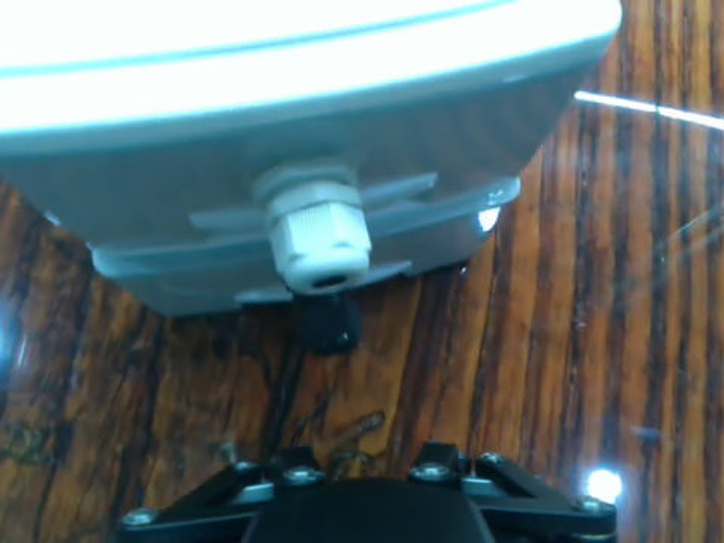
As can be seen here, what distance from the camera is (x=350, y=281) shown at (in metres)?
0.200

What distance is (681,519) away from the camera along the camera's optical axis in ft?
1.093

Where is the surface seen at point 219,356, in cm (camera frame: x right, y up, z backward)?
(-7.2, -4.3, -34.6)

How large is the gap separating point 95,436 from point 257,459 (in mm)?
79

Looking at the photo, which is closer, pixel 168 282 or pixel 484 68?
pixel 484 68

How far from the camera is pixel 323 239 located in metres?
0.191

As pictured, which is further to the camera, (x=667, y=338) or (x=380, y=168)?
(x=667, y=338)

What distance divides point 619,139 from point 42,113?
1.022 feet

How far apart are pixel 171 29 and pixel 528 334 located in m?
0.245

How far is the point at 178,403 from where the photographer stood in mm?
340

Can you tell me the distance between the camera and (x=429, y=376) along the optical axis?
0.346 metres

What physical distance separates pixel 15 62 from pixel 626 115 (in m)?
0.323

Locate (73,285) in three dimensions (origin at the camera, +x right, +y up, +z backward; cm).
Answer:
(-14.8, -0.7, -35.4)

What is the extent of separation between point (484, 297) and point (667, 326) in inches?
3.82

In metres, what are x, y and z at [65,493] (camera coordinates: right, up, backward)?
(-0.140, -0.105, -0.329)

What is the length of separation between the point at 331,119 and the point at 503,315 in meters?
0.204

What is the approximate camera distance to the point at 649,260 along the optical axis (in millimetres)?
365

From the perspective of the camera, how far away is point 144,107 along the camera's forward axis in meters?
0.167

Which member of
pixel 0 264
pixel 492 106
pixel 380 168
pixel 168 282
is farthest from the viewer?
pixel 0 264

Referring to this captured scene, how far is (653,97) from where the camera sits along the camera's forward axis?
38.9 cm

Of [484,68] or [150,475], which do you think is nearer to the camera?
[484,68]

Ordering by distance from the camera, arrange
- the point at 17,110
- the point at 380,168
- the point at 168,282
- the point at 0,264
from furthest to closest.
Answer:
the point at 0,264
the point at 168,282
the point at 380,168
the point at 17,110

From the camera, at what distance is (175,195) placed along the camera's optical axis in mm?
210
